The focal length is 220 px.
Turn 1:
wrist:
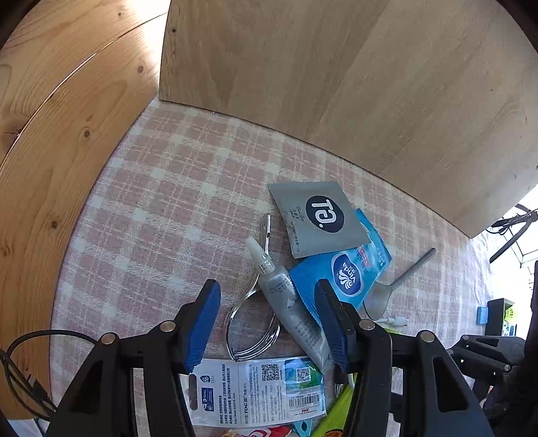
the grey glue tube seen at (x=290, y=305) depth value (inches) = 5.6
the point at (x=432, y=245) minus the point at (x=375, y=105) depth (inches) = 2.6
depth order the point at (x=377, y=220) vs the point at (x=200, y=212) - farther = point at (x=377, y=220)
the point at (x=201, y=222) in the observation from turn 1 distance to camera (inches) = 6.5
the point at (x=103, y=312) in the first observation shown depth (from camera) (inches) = 4.6
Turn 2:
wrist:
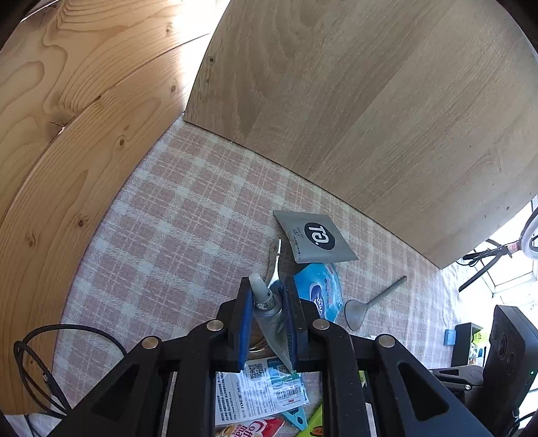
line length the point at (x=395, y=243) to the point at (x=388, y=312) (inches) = 4.6
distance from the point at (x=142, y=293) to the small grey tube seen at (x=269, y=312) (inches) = 4.4
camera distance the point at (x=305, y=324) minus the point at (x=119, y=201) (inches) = -3.6
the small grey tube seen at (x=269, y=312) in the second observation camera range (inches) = 4.4
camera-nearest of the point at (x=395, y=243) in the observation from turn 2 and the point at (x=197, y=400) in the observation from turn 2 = point at (x=197, y=400) in the observation from turn 2
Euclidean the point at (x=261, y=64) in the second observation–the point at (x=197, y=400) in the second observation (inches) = 9.6
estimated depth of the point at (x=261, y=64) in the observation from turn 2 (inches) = 6.9
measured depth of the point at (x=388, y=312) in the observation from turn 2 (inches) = 9.9
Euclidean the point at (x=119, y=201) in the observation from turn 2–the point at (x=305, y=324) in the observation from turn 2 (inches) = 7.4
